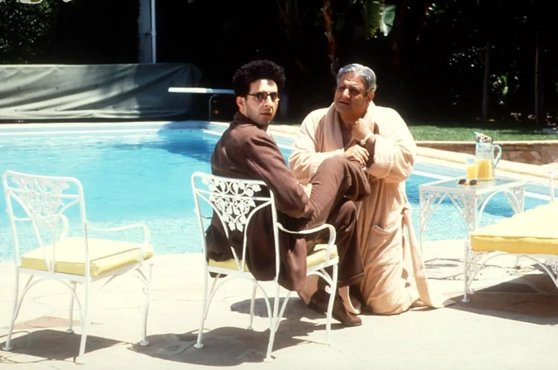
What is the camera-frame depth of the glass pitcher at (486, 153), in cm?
609.4
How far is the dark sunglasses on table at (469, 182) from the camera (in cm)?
596.5
